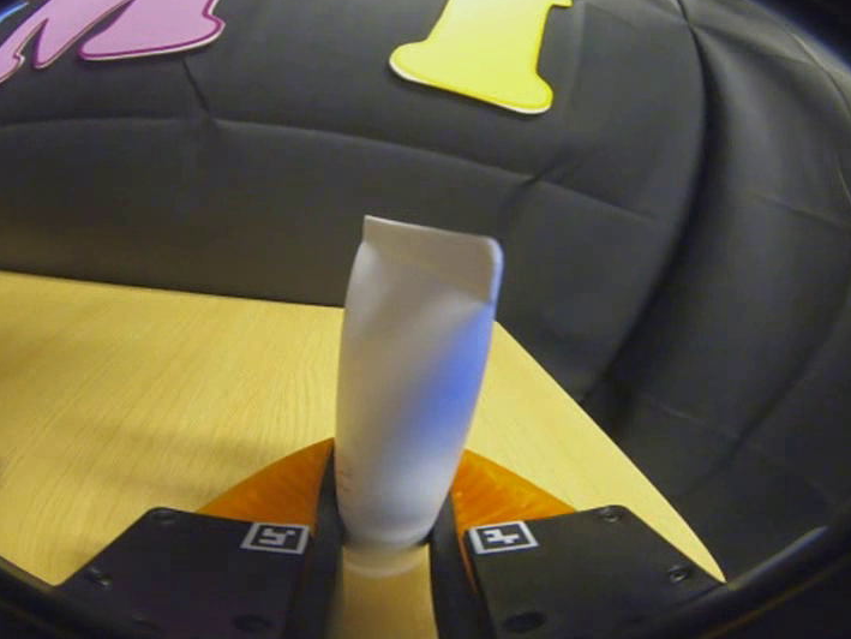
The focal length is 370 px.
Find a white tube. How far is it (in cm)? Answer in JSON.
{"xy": [432, 357], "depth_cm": 6.8}
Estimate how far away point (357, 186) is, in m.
0.37
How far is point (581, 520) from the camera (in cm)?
6.6
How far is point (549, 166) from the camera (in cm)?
36.3
